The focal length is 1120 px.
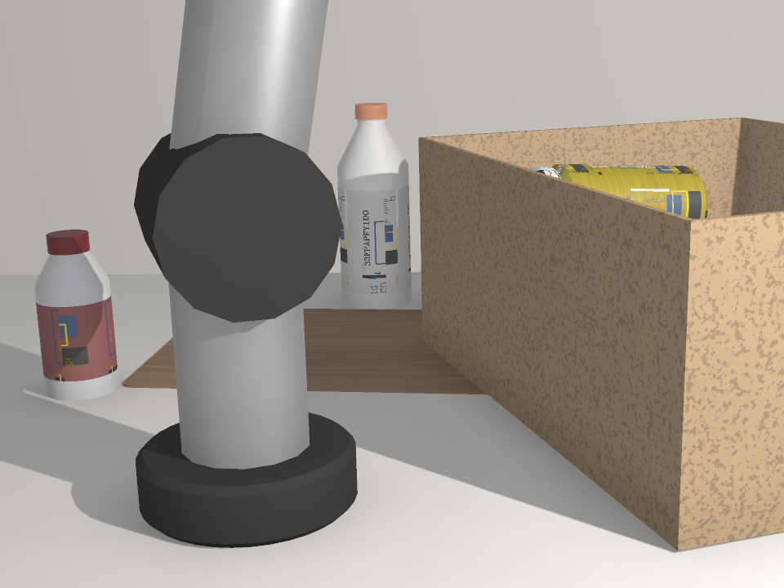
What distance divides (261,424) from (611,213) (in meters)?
0.218

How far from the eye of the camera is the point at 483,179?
2.532 feet

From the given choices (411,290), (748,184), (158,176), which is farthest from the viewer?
(411,290)

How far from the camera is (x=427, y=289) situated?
35.91 inches

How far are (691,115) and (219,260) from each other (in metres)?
2.865

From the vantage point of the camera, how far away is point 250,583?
0.550 meters

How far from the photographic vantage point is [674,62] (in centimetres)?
319.4

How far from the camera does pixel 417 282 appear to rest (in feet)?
3.748

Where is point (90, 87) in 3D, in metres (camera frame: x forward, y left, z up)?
(3.937, 1.063, 0.726)

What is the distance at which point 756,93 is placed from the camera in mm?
3133

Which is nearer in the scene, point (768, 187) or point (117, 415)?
point (117, 415)

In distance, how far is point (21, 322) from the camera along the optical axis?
40.77 inches

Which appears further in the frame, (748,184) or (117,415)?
(748,184)

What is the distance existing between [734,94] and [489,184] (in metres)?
2.604

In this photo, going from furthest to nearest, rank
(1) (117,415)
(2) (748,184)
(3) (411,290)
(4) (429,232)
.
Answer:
1. (3) (411,290)
2. (2) (748,184)
3. (4) (429,232)
4. (1) (117,415)

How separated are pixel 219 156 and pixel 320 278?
81 millimetres

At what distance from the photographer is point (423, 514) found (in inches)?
24.43

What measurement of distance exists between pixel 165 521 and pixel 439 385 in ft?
0.935

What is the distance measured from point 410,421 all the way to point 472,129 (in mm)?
2777

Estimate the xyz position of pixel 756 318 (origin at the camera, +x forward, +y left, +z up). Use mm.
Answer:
(549, -179, -12)

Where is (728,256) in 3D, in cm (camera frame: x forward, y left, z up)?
(53.6, -16.1, 1.8)

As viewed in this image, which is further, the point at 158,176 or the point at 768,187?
the point at 768,187

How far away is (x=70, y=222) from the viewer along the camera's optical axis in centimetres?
410.8
